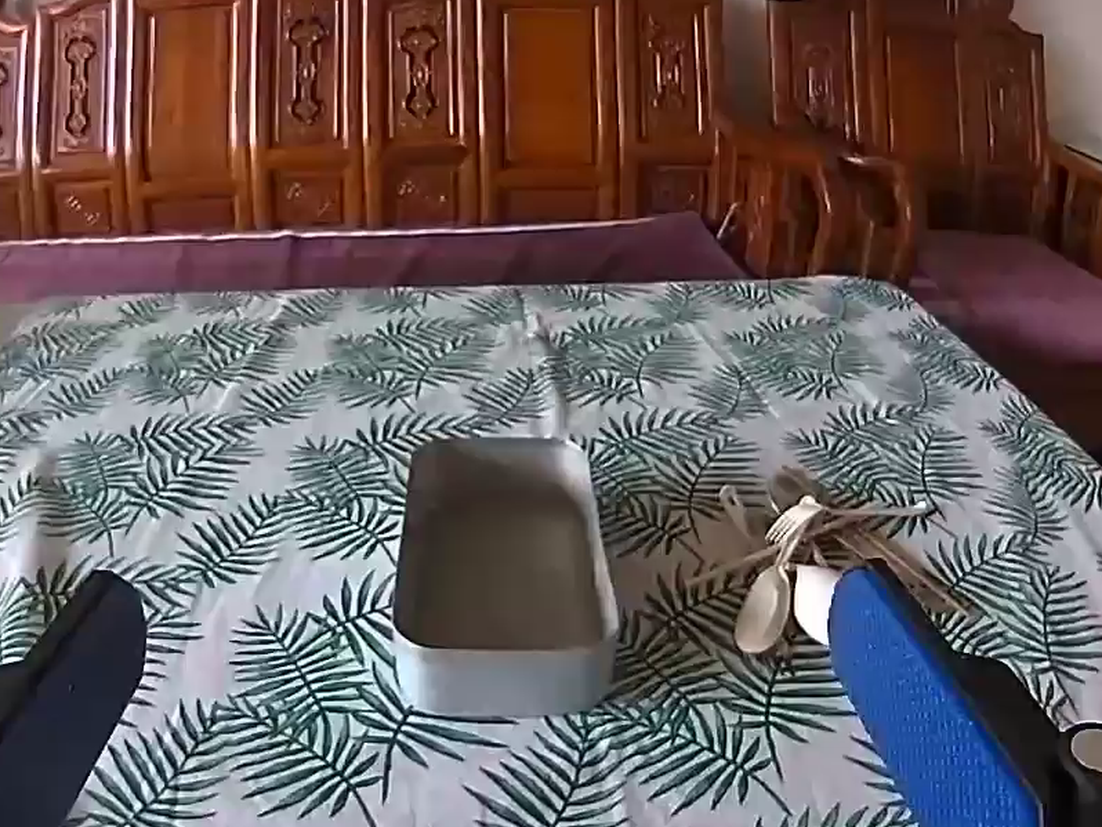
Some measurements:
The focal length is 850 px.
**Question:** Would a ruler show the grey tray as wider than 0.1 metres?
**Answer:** Yep

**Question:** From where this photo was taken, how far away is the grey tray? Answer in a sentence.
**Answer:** From where the picture was taken, the grey tray is about 0.511 metres away.

